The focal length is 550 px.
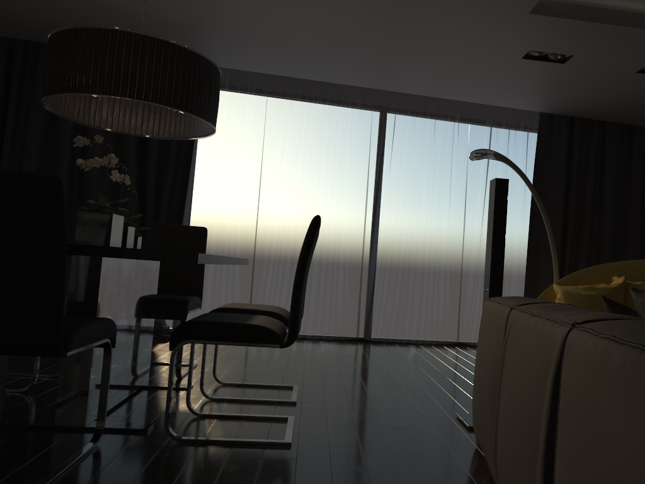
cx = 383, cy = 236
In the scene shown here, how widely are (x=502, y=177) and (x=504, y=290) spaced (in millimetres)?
1240

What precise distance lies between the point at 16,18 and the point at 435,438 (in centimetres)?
444

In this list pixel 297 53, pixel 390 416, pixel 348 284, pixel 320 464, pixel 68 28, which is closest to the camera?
pixel 320 464

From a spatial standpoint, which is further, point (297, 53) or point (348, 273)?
point (348, 273)

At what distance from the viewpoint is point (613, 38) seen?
12.8ft

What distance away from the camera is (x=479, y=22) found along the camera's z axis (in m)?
3.82

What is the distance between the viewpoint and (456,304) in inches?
235

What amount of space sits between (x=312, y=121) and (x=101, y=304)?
3705 mm

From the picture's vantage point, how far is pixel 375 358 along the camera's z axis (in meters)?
4.73

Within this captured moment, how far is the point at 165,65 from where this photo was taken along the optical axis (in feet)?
8.21

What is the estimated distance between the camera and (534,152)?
6230mm

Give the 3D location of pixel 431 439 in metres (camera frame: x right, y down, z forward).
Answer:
(0.22, 0.92, 2.51)

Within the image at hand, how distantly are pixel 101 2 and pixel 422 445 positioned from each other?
3699 millimetres

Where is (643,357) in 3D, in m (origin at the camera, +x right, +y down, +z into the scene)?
(0.38, 0.18, 0.82)

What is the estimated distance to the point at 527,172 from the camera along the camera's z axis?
6264 mm

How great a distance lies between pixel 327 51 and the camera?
4.53 metres

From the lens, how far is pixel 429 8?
3.68m

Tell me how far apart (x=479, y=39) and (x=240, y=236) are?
9.67ft

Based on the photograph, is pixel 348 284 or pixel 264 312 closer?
pixel 264 312

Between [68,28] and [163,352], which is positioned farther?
[163,352]

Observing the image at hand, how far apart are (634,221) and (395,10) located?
12.4 ft

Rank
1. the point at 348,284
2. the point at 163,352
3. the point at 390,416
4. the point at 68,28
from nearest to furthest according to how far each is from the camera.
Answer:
the point at 68,28 → the point at 390,416 → the point at 163,352 → the point at 348,284

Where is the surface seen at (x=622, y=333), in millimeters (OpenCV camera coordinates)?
(424, 172, 984)
